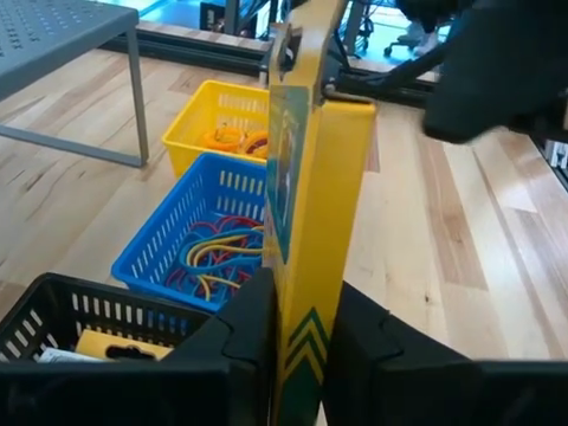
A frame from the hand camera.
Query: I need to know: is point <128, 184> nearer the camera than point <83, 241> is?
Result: no
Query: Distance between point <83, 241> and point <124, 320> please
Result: 0.120 m
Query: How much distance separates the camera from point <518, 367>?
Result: 0.037 m
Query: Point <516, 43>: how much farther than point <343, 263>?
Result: 0.028 m
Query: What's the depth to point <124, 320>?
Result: 0.226 m
